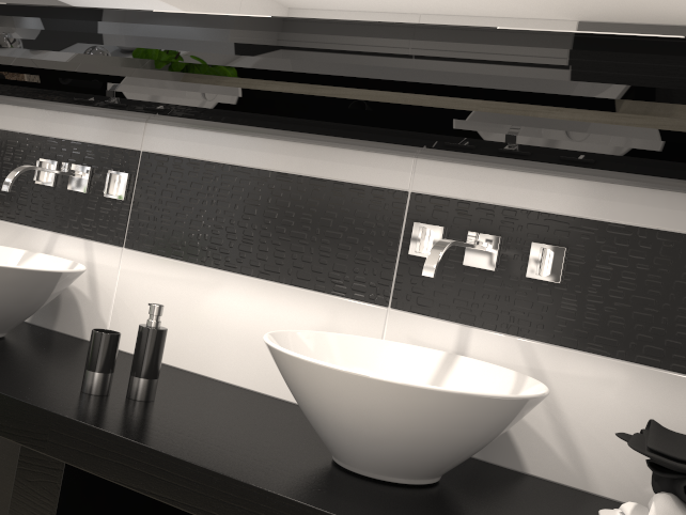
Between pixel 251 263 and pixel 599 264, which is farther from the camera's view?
pixel 251 263

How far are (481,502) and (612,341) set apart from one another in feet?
1.53

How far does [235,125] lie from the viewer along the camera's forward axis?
2366 millimetres

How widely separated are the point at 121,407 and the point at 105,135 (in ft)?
3.38

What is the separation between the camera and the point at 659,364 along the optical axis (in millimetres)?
1918

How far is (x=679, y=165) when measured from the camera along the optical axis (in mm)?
1766

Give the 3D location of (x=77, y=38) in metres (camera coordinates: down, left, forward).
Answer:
(-0.57, 0.70, 2.46)

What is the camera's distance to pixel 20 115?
9.57ft

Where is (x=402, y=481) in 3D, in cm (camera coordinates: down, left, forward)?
(41, -11, 176)

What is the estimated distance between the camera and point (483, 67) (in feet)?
6.17

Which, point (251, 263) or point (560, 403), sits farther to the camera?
point (251, 263)

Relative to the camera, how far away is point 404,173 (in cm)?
223

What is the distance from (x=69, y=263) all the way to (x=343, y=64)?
110 cm

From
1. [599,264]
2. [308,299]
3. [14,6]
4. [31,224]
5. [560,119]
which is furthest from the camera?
[31,224]

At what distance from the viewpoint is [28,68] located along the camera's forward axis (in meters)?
2.61

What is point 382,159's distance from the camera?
2.27 metres

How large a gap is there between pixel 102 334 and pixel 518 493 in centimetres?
92

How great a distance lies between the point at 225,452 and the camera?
5.82 ft

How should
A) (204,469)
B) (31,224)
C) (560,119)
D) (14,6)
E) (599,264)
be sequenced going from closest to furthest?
(204,469), (560,119), (599,264), (14,6), (31,224)

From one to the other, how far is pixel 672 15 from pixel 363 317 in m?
0.98

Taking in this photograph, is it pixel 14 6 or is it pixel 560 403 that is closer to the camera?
pixel 560 403

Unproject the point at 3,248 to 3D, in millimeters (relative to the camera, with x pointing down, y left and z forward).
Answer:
(-27, 989, 2769)

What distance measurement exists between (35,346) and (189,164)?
623mm
